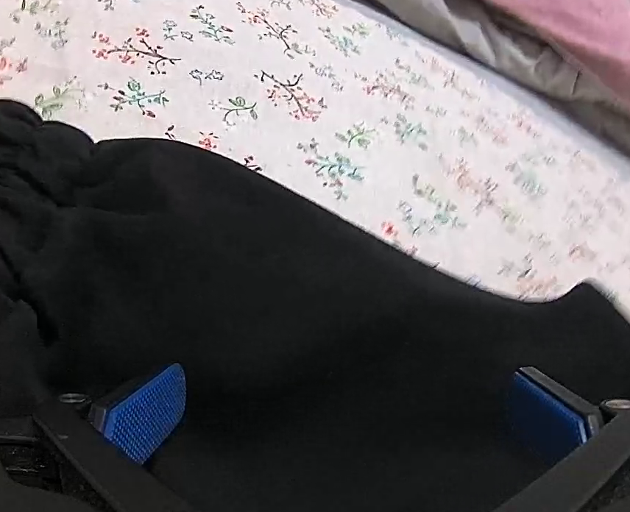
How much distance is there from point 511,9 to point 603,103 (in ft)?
0.679

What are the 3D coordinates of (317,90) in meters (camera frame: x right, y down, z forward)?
(0.001, -0.117, 0.378)

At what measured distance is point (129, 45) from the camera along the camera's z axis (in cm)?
31.5

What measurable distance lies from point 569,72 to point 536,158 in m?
0.220

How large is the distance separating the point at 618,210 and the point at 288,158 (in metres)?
0.416

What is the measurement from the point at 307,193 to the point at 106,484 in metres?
0.237

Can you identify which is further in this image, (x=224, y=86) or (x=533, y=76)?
(x=533, y=76)

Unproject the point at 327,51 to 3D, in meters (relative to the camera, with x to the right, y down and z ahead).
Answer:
(0.008, -0.165, 0.423)

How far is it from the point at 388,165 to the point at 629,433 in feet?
0.954

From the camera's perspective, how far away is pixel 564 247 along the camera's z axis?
0.399 metres

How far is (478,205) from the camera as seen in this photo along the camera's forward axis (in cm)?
37.4

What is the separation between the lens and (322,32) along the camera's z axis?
1.490 feet

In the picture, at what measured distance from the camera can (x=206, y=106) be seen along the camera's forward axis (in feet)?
1.027

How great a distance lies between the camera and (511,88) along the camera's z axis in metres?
0.602

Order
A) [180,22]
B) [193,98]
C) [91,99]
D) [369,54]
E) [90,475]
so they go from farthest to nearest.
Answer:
1. [369,54]
2. [180,22]
3. [193,98]
4. [91,99]
5. [90,475]

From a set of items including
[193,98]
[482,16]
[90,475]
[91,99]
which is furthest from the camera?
[482,16]

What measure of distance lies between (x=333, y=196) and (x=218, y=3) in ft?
0.691

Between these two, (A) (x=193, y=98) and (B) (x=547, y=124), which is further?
(B) (x=547, y=124)

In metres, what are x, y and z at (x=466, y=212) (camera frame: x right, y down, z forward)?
(0.103, -0.029, 0.361)

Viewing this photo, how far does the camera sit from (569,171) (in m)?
0.528

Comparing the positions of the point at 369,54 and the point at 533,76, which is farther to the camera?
the point at 533,76

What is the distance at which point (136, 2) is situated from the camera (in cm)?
34.5

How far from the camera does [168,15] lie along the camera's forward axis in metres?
0.354
